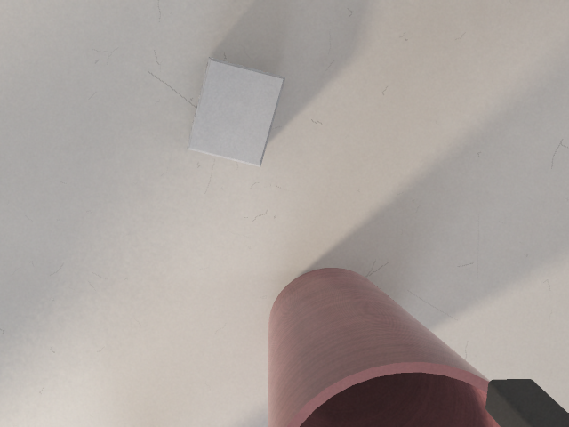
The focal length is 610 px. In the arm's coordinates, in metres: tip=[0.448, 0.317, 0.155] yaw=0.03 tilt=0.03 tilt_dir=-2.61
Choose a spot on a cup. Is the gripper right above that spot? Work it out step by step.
Cup: at (357, 344)
Spot straight below the gripper: (219, 220)
Gap right in the picture: about 0.038 m
Gap up in the picture: about -0.013 m
Picture right, in the arm's axes = (cos(yaw), sin(yaw)) = (cos(0.03), sin(0.03)) = (1.000, 0.030)
Picture up, in the arm's axes = (-sin(yaw), cos(yaw)) = (-0.030, 1.000)
Move = gap right * picture right + gap up * picture up = 0.038 * (1.000, 0.030) + (-0.013) * (-0.030, 1.000) = (0.038, -0.012) m
New position = tip + move = (0.448, 0.317) + (0.038, -0.012) = (0.486, 0.305) m
Distance to move = sqrt(0.038^2 + (-0.012)^2) = 0.040 m
Lined up (within 0.02 m)? 0.040 >= 0.02, so no
